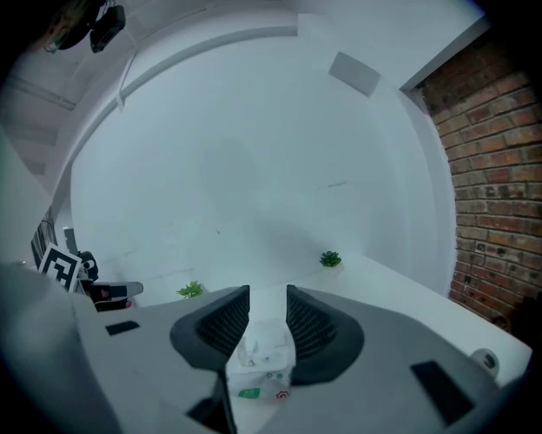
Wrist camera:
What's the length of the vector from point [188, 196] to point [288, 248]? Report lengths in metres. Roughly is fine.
about 0.42 m
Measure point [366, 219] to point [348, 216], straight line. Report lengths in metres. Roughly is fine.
about 0.08 m
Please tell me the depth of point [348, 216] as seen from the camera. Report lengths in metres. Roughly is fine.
about 0.45 m
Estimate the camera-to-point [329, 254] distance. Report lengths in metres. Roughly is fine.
about 0.41 m
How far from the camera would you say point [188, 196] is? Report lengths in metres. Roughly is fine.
about 0.44 m
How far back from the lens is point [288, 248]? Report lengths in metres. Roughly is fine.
about 0.45 m
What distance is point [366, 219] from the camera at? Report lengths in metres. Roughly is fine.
about 0.45 m
